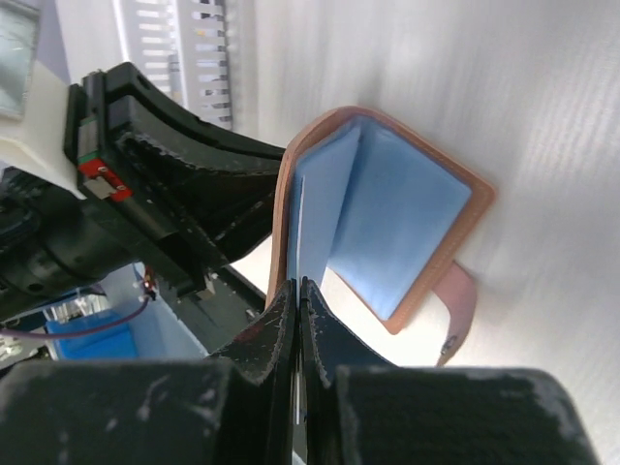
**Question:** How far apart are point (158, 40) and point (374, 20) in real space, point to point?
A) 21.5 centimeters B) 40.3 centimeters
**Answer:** A

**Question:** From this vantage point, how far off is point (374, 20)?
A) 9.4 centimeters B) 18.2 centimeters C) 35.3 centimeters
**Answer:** B

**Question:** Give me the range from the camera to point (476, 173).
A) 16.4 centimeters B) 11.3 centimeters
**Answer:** A

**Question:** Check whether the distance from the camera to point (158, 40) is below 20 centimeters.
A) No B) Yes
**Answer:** A

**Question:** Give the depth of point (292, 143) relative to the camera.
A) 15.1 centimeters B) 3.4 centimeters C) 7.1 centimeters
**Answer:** A

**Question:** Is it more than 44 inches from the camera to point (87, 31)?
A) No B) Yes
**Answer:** A

